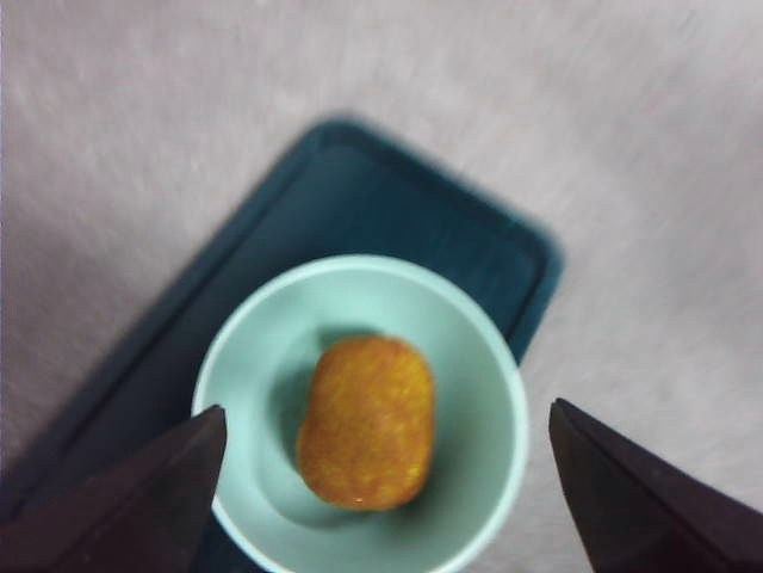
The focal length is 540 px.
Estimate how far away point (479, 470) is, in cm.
21.5
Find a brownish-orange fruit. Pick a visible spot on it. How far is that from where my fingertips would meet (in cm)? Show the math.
Where the fingertips would meet: at (394, 417), depth ≈ 12.3 cm
Brownish-orange fruit: at (364, 420), depth ≈ 20.8 cm
Forward = object depth − fingertip depth = 20.8 − 12.3 = 8.5 cm
Right of the fingertips ≈ -1.1 cm
Down from the fingertips ≈ 2.2 cm
Straight-line distance = √(forward² + right² + down²) = √(8.5² + (-1.1)² + 2.2²) = 8.8 cm
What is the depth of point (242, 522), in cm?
18.7
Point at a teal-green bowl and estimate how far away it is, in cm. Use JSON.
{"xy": [476, 359], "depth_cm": 22.9}
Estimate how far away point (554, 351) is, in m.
0.284
